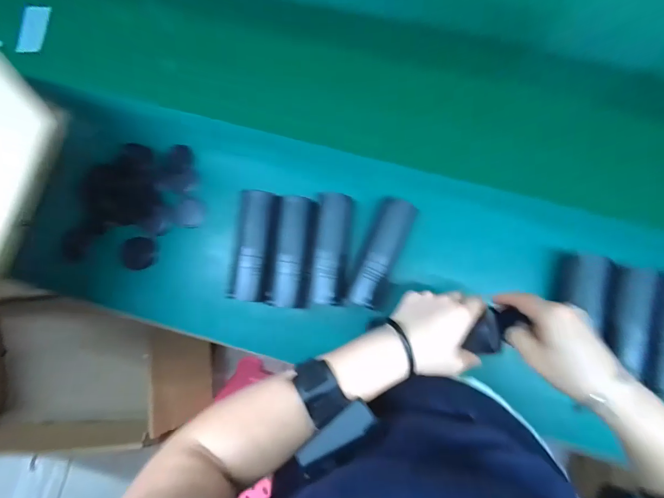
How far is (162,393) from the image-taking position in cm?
88.3

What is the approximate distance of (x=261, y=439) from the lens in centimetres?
27.5

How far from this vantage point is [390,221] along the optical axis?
1.604 feet

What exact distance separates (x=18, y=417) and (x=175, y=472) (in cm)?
112.2

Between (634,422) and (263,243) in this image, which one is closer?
(634,422)

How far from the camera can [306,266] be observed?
48.2 centimetres

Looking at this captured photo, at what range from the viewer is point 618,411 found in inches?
10.50

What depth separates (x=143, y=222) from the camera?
0.532 m

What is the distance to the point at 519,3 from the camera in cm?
81.5

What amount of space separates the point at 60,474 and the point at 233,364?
33.08 inches

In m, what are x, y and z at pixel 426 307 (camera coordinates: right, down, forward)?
(0.100, 0.062, 0.354)

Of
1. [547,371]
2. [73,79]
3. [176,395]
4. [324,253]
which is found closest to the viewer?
[547,371]

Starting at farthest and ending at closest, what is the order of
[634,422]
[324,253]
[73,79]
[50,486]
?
[50,486], [73,79], [324,253], [634,422]

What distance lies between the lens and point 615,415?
10.55 inches

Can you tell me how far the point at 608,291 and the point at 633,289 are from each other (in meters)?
0.035

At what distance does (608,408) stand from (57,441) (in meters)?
1.057

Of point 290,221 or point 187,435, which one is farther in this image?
point 290,221

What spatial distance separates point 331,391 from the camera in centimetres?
29.3

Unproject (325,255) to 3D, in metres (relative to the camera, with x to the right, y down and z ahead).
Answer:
(-0.009, 0.009, 0.484)

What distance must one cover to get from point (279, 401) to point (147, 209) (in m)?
0.395

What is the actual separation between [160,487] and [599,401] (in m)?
0.338

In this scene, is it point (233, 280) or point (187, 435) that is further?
point (233, 280)

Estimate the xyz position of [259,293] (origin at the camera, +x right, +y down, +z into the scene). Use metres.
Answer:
(-0.106, 0.065, 0.486)
